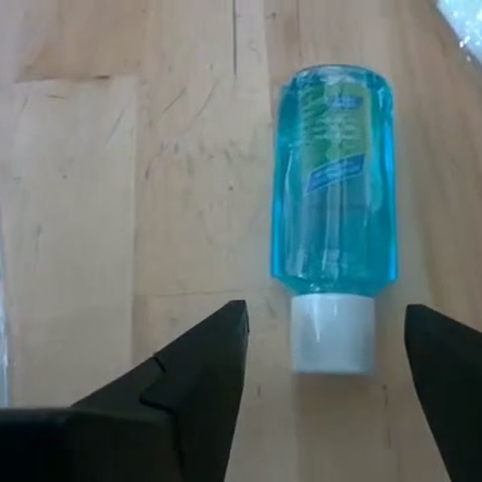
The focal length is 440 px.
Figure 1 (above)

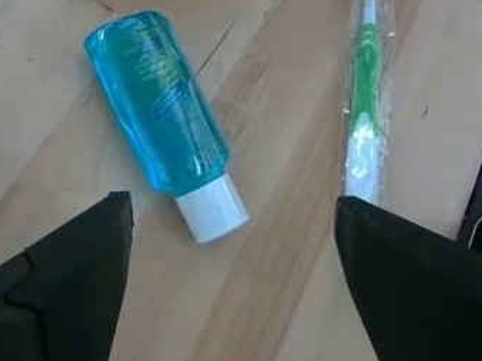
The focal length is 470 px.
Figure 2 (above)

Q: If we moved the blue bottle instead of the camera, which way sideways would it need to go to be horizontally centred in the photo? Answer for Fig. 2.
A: right
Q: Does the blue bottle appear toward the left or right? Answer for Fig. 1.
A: right
